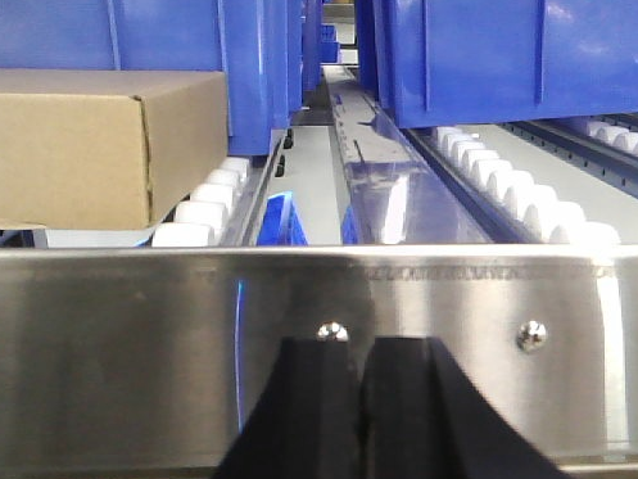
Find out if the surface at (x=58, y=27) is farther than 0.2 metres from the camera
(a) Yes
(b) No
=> a
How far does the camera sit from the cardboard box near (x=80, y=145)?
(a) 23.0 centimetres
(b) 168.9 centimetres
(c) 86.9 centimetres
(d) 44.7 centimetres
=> a
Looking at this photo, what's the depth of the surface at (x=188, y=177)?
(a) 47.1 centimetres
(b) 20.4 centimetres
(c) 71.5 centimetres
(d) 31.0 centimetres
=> d
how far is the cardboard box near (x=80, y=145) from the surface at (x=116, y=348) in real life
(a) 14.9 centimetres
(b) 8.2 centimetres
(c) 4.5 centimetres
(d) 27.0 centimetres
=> b
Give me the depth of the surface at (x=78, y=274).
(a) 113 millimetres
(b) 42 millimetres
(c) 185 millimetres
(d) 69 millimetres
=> c
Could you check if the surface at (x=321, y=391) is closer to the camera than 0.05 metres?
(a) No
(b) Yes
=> a
